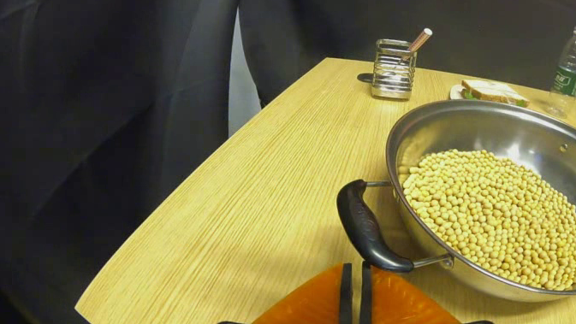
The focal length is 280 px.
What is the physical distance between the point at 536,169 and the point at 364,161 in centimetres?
22.1

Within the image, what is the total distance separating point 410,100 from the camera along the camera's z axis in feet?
1.440

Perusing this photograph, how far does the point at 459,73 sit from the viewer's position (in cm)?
61.6

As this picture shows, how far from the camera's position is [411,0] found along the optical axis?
0.545 metres

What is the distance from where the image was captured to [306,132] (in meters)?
0.351

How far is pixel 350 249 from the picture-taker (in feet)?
0.655

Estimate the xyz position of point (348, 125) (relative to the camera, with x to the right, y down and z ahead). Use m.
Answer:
(0.083, -0.057, 0.364)

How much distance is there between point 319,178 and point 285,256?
0.342 ft

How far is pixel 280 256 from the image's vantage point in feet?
0.651

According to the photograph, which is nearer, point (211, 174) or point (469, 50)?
point (211, 174)

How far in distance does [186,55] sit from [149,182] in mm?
394

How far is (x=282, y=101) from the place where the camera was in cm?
43.2

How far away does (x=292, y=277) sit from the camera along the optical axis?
0.597ft

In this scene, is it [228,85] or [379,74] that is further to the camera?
[228,85]

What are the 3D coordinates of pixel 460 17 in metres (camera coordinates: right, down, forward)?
(0.428, -0.428, 0.510)

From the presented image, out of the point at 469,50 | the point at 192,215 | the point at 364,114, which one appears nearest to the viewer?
the point at 192,215

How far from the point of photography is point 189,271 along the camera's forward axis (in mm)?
185

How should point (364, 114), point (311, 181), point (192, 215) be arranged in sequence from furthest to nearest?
point (364, 114) → point (311, 181) → point (192, 215)

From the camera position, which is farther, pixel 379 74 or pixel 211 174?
pixel 379 74

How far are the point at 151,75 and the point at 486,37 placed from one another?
2.878 feet

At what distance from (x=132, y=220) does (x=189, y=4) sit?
66.6 centimetres

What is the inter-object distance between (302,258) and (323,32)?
75.5cm

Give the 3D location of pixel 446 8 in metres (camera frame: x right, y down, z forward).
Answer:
(0.389, -0.455, 0.512)
